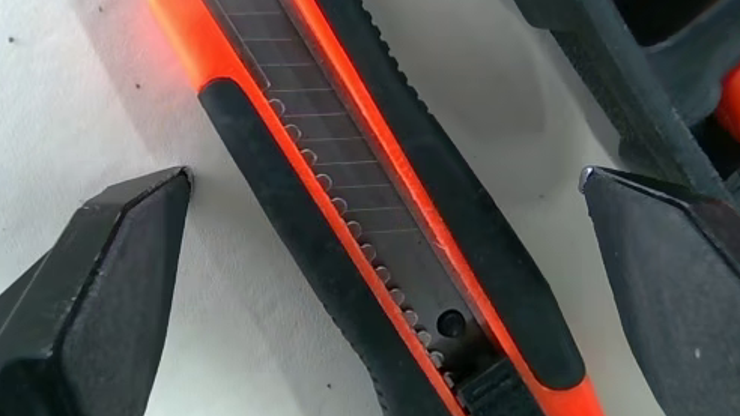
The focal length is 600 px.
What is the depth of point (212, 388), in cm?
10.6
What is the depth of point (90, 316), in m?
0.066
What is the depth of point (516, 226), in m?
0.115
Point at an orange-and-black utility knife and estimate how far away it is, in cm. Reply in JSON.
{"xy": [409, 254], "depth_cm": 9.6}
